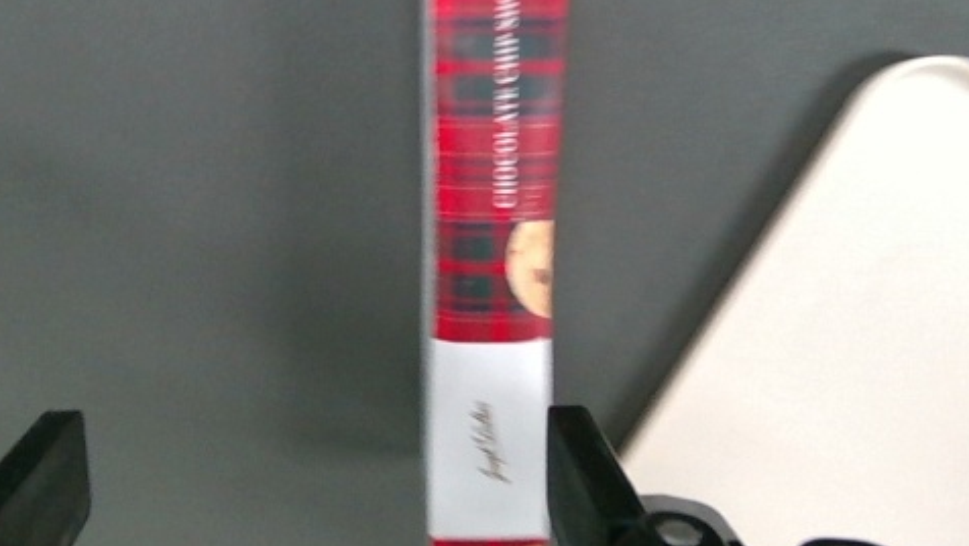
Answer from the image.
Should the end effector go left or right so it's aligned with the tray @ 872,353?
Right.
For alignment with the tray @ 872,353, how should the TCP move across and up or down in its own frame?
0.243 m to the right; 0.069 m down.
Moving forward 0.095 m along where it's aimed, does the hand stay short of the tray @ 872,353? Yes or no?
yes
